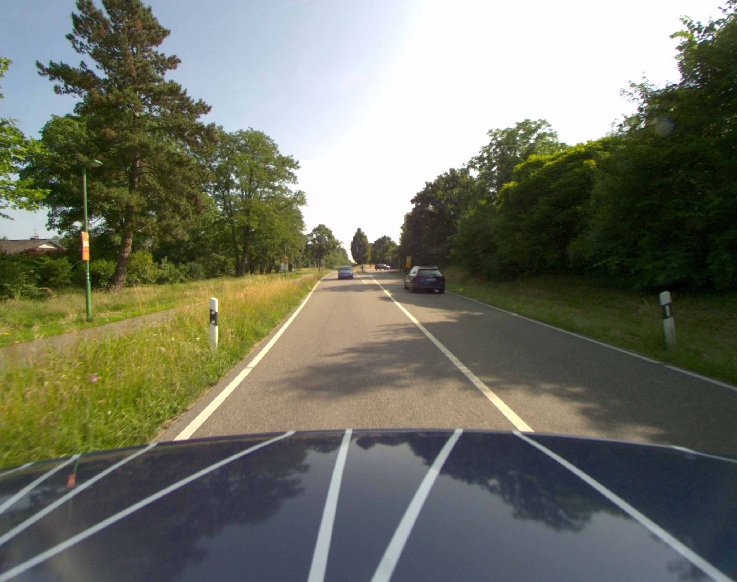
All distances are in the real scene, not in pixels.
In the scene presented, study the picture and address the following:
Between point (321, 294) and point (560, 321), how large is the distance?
40.7 ft

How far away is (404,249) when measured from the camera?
61.1 meters

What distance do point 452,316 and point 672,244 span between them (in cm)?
658

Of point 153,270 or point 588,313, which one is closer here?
point 588,313

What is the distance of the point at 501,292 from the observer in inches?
731

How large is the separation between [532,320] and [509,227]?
10.2 meters

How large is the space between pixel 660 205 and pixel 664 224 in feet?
1.84

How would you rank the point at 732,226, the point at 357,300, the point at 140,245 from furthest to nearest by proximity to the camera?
the point at 140,245
the point at 357,300
the point at 732,226

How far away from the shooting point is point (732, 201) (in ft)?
33.0

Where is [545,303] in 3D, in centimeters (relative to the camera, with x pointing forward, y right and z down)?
(1421, 736, 47)

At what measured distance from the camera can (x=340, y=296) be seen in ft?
58.3

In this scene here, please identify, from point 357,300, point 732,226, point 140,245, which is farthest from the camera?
point 140,245

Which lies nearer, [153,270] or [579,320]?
[579,320]

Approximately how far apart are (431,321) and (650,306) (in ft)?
21.9

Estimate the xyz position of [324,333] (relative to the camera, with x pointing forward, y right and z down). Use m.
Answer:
(8.20, -1.14, 1.03)

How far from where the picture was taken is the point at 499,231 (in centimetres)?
2234

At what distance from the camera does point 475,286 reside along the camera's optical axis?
24.7 m

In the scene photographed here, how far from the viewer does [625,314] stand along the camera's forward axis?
33.4ft

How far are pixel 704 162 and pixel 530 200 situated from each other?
8.92 meters

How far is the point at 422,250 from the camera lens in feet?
174

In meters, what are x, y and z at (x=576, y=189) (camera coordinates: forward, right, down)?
(13.59, 8.47, -4.20)

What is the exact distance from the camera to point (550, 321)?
30.4ft

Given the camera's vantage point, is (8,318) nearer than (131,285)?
Yes
